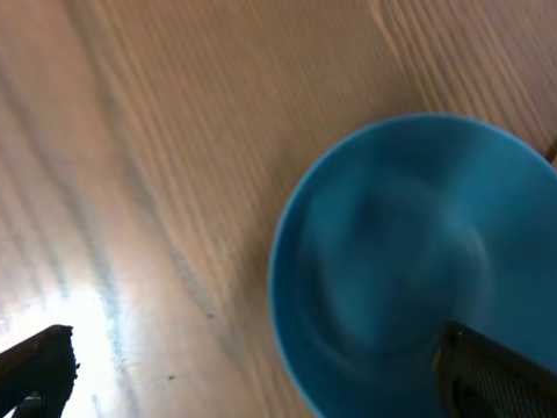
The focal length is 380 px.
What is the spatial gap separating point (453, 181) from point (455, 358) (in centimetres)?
17.0

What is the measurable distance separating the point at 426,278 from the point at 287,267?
0.321 ft

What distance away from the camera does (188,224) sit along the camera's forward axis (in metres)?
0.227

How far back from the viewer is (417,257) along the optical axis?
0.822 ft

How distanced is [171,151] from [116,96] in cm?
4.9

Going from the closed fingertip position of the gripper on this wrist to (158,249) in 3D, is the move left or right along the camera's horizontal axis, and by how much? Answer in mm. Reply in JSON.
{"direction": "left", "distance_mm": 64}

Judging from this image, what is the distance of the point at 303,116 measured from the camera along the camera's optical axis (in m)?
0.250

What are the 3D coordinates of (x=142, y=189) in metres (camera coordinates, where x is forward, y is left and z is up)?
(0.225, 0.084, 0.012)

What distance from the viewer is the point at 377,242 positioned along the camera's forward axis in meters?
0.247

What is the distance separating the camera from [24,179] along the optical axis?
0.213 meters

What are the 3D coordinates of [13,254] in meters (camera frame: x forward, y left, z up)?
(0.207, 0.155, -0.027)

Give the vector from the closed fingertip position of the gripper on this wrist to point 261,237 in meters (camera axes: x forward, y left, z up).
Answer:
(0.140, 0.002, 0.016)

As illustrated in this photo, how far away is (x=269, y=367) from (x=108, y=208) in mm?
136

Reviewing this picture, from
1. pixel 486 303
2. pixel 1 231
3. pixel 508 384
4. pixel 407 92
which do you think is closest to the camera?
pixel 508 384

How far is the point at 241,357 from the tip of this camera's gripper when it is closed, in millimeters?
140

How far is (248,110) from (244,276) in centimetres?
10.6

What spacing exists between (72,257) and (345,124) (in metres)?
0.190

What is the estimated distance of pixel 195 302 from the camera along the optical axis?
22.3 cm

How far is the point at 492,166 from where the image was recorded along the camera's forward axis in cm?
21.6

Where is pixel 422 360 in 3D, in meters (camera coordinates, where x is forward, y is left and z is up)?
(0.243, -0.090, -0.095)

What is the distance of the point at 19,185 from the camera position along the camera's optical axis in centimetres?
21.2

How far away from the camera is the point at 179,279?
8.76 inches

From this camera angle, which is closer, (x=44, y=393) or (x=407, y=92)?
(x=44, y=393)

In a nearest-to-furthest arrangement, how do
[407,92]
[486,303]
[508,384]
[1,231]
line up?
[508,384], [1,231], [486,303], [407,92]

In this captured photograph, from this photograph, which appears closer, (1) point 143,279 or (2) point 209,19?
(1) point 143,279

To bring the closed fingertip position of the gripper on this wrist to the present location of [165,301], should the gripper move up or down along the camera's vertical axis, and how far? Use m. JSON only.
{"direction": "down", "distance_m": 0.021}

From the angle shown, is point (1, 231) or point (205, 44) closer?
point (1, 231)
